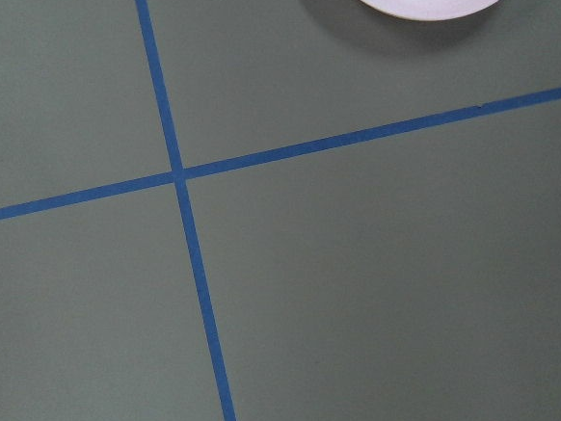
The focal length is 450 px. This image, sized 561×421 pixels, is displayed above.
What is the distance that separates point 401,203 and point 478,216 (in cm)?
6.5

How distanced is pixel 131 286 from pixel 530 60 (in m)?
0.389

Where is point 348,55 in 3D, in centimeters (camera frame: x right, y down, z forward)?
(5.7, -13.1, 38.0)

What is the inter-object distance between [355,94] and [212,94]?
0.122 meters

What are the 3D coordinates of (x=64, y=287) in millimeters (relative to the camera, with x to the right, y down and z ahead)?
(-188, 67, 386)

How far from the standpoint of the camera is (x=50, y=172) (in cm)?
38.6

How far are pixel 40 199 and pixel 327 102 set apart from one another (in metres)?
0.262

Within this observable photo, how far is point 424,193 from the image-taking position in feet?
1.248

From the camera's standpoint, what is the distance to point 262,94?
0.382m

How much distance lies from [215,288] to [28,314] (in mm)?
166

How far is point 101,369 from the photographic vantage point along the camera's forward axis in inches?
15.21

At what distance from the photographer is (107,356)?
15.20 inches

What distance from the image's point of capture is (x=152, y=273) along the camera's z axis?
1.263 ft

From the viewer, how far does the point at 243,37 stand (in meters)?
0.382

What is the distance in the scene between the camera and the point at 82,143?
1.263 feet

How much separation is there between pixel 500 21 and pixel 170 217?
32.4cm

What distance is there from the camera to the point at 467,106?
1.243 ft

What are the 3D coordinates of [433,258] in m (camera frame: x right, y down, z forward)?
(0.129, 0.041, 0.381)
